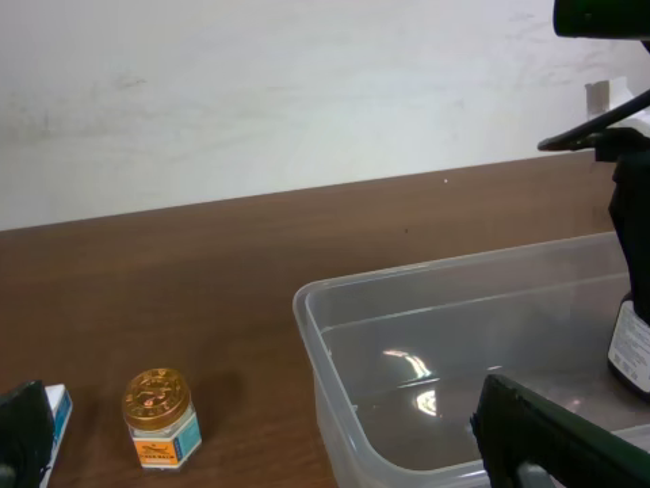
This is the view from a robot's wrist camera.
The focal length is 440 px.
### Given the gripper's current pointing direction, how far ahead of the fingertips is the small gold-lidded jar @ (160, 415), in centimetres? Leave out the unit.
10.8

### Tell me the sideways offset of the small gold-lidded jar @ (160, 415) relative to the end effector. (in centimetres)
left by 6.0

